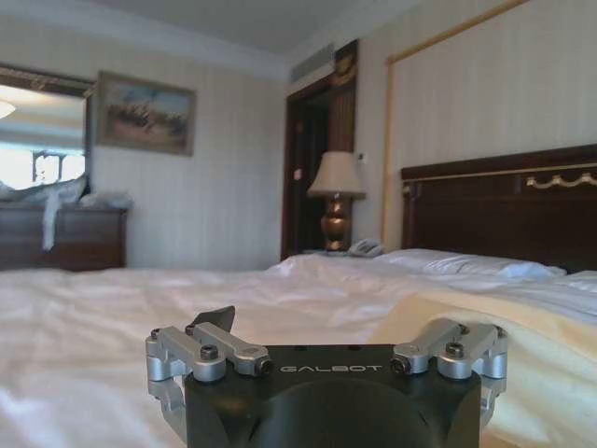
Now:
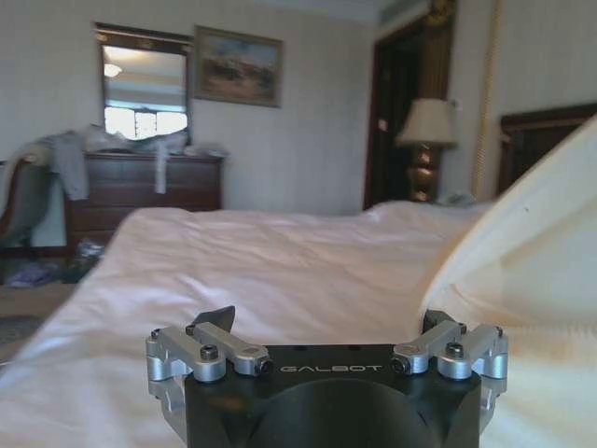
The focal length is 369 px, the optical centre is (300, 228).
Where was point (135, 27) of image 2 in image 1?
[26, 67]
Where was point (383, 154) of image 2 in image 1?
[299, 203]
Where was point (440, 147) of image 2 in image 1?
[351, 198]
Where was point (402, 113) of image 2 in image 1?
[315, 164]
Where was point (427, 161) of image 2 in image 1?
[340, 210]
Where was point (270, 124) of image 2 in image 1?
[181, 173]
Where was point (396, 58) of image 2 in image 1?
[308, 112]
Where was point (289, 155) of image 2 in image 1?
[203, 204]
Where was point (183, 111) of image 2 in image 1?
[82, 157]
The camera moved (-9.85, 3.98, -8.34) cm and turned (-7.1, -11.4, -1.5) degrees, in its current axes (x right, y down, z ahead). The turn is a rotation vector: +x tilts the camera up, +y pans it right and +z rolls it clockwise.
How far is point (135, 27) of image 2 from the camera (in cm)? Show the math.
Match in image 1: (26, 67)
Lens distortion: small
With the camera's turn undone = (26, 67) rotated by (7.1, 11.4, 1.5) degrees = (118, 26)
Parallax in x = 118 - 135 = -17 px
Pixels from centre = 118 - 300 = -182 px
Depth = (focal length * move right - pixels from centre * move ahead) / parallax = (369 * (-9.85) - (-182) * (-8.34)) / (-17) = (-3634.65 - 1517.88) / (-17) = -5152.53 / (-17) = 303.1 cm
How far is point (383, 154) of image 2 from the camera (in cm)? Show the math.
Match in image 1: (299, 203)
Lens distortion: small
With the camera's turn undone = (299, 203) rotated by (7.1, 11.4, 1.5) degrees = (375, 156)
Parallax in x = 375 - 383 = -8 px, too small to triangulate
Estimated depth ≈ 376.6 cm
